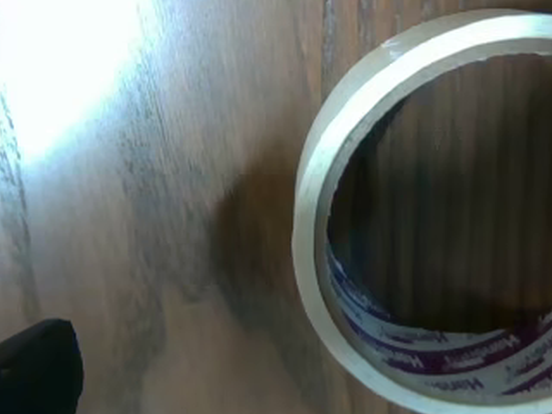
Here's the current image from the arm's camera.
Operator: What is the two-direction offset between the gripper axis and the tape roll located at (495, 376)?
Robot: Right: 4.1 centimetres and down: 3.3 centimetres.
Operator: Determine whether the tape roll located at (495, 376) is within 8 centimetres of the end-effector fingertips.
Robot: Yes.
